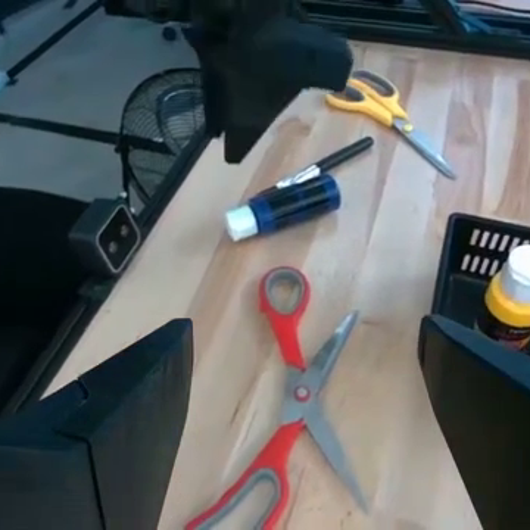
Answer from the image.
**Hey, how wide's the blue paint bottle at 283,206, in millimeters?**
33 mm

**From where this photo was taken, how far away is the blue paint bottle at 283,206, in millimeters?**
397 mm

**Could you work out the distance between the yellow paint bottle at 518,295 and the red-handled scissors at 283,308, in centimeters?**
16.5 cm

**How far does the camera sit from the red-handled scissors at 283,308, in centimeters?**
36.5 cm

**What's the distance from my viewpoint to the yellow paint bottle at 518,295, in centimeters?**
26.0 cm

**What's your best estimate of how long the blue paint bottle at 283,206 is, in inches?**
3.9 in

